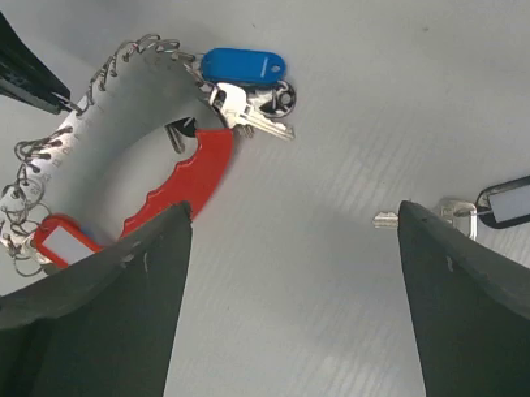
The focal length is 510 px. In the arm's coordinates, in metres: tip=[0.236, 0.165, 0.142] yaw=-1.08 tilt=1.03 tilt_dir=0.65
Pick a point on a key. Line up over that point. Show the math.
Key: at (228, 96)
Where the gripper would land: (357, 217)
Error right in the picture ~ -0.067 m
Error up in the picture ~ 0.065 m
Picture right, in the arm's axes = (cos(yaw), sin(yaw)) = (cos(-1.08), sin(-1.08)) = (0.471, -0.882)
Picture up, in the arm's axes = (-sin(yaw), cos(yaw)) = (0.882, 0.471)
Move = error right * picture right + error up * picture up = -0.067 * (0.471, -0.882) + 0.065 * (0.882, 0.471) = (0.026, 0.090) m
New position = tip + move = (0.236, 0.165) + (0.026, 0.090) = (0.262, 0.255) m
Length of the move = sqrt(0.026**2 + 0.090**2) = 0.094 m
Lined up to begin with (within 0.02 m)? 0.094 >= 0.02, so no
